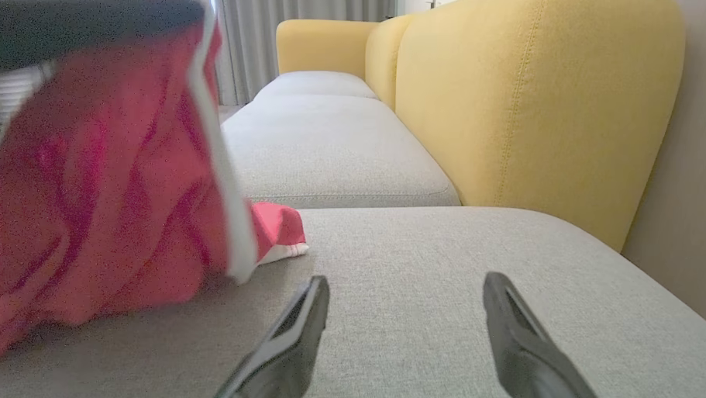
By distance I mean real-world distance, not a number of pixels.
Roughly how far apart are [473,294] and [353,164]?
464 mm

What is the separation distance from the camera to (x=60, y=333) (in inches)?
10.55

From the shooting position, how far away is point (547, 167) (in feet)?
2.00

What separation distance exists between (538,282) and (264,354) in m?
0.31

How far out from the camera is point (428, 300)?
297 millimetres

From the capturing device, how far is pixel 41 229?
210 mm

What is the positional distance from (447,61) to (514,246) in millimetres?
608

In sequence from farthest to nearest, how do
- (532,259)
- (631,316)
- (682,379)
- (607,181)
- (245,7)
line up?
(245,7) > (607,181) > (532,259) > (631,316) > (682,379)

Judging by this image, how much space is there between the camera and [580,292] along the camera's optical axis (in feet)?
1.02

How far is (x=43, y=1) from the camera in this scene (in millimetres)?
131

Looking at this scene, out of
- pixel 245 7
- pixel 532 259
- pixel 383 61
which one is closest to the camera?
pixel 532 259

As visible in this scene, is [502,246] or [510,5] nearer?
[502,246]

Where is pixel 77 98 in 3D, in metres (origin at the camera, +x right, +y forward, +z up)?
(-0.112, 0.174, 0.040)

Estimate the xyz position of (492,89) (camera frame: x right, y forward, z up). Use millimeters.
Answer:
(232, 640, 181)

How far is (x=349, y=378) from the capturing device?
0.23m

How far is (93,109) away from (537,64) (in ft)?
1.86

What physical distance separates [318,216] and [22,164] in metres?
0.30

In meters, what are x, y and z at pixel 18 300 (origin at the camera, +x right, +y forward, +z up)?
(-0.181, 0.217, -0.055)

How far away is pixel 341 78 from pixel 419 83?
3.907ft

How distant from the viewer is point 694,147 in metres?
0.56

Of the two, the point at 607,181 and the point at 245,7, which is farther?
the point at 245,7

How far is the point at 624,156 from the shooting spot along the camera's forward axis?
0.60 meters

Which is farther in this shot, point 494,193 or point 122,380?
point 494,193
